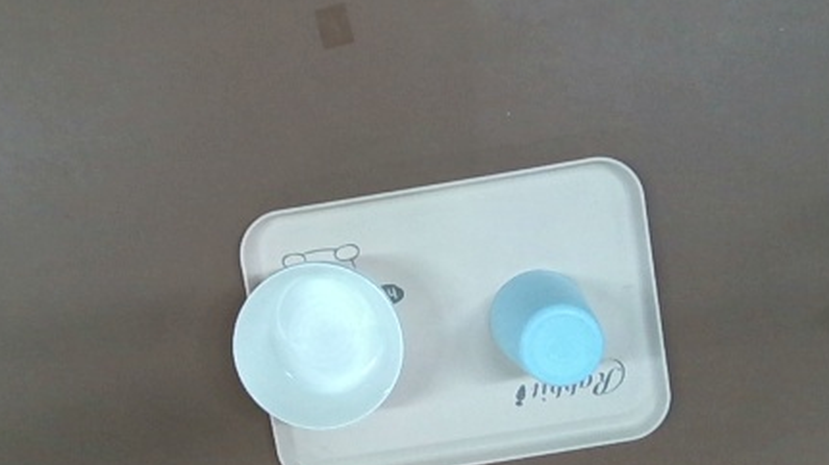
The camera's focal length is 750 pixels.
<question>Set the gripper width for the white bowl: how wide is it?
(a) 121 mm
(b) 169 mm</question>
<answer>(a) 121 mm</answer>
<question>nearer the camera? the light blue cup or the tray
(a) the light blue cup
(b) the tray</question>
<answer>(a) the light blue cup</answer>
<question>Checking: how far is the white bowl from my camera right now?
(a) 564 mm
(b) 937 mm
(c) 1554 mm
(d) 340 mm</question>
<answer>(a) 564 mm</answer>
